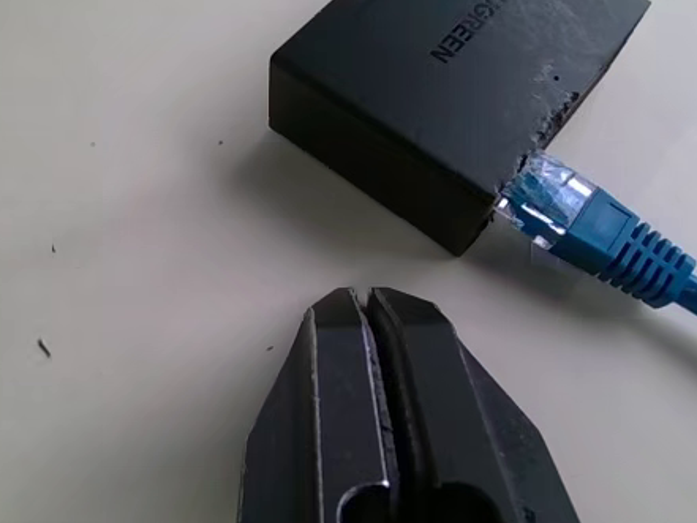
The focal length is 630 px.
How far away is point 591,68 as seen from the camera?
11.4 centimetres

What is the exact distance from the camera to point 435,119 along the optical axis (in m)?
0.10

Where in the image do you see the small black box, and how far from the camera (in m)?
(457, 48), 0.111 m

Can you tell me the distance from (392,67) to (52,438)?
8.1 cm

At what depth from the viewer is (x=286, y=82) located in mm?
106

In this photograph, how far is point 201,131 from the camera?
0.12 meters

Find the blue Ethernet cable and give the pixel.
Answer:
(621, 252)

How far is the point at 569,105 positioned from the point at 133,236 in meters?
0.08

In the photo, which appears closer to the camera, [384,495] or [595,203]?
[384,495]

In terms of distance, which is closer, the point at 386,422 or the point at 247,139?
the point at 386,422

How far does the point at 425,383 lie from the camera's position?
6.9cm

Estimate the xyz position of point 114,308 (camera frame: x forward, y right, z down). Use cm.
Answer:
(10.1, -3.9, 0.8)

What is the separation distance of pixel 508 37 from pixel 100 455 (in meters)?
0.10

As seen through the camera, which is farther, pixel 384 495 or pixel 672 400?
pixel 672 400

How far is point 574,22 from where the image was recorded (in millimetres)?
118

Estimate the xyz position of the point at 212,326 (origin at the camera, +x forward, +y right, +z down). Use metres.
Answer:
(0.102, -0.023, 0.011)

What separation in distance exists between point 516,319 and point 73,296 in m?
0.08

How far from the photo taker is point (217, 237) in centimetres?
10.9

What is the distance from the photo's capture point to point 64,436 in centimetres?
9.1
